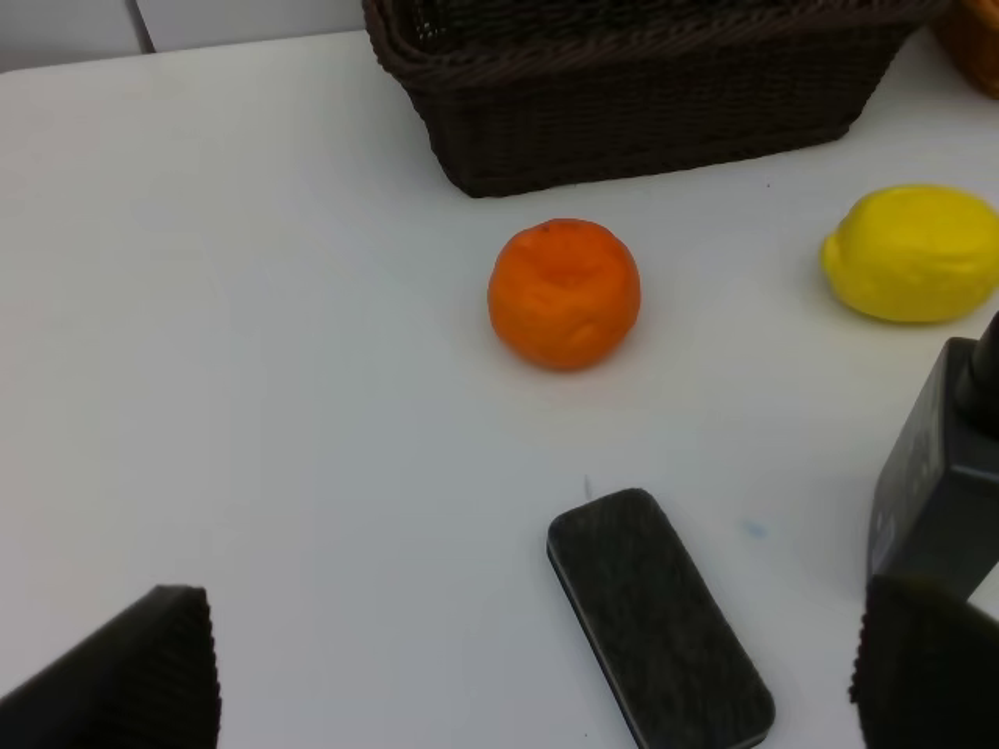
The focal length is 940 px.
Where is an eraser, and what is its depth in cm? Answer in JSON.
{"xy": [656, 617], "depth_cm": 39.9}
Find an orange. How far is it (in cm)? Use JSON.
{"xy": [564, 295], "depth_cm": 45.4}
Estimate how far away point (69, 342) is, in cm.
52.4
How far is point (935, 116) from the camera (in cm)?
60.9
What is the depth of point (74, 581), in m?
0.436
